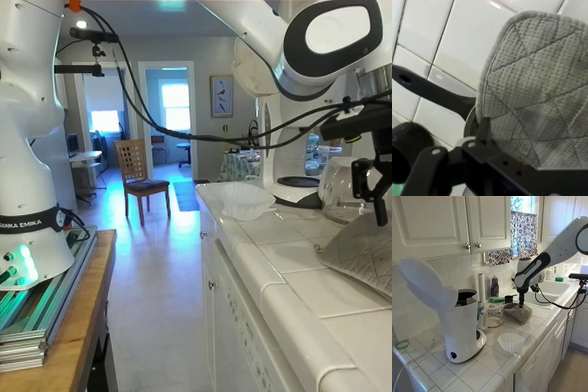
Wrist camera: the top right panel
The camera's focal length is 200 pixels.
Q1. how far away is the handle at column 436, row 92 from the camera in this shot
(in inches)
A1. Roughly 9.1 inches

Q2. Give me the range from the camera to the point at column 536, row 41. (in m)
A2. Roughly 0.180 metres

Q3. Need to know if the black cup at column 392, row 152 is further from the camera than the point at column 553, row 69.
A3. Yes

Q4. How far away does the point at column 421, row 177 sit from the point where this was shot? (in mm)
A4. Roughly 91 millimetres

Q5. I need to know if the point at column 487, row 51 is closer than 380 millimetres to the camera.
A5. Yes

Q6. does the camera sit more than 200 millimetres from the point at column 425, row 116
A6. Yes

